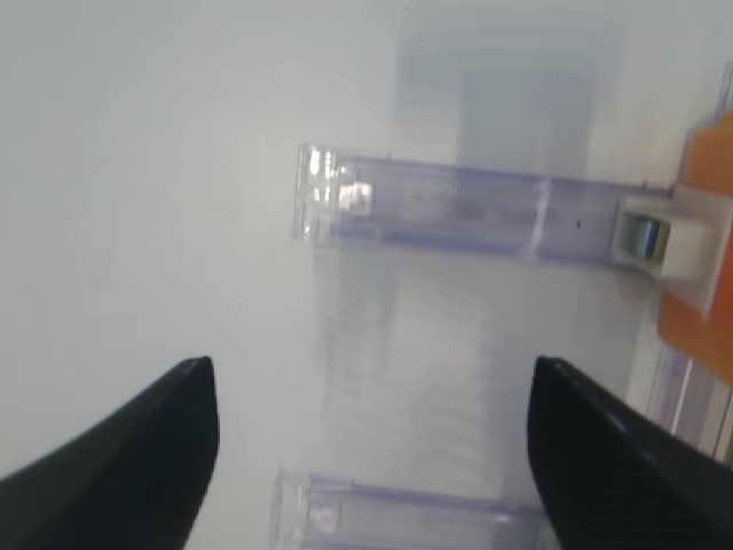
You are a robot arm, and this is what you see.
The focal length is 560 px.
Prompt: How far is the point at <439, 351> from me, looking through this camera in inches?
Response: 10.0

Prompt: From this vantage point, how far off is the point at <396, 363> in inches?
Response: 10.1

Prompt: Tell me if the point at <72, 25> is nearer to the camera than 6 inches. Reply YES or NO.
Response: NO.

Prompt: between the point at <488, 132> and the point at <111, 508> which is further from camera
Response: point at <488, 132>

